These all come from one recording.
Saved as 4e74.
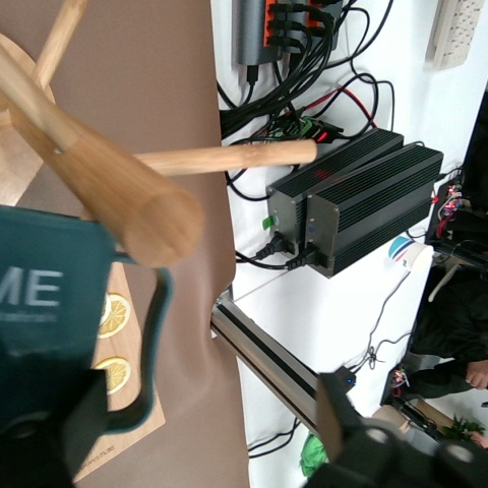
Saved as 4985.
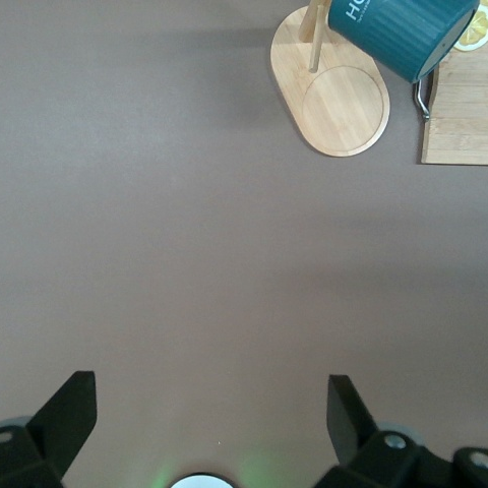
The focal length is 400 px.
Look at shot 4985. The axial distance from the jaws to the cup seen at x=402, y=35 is 175 millimetres.
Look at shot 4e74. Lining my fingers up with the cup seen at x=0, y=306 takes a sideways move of 58 millimetres to the left.
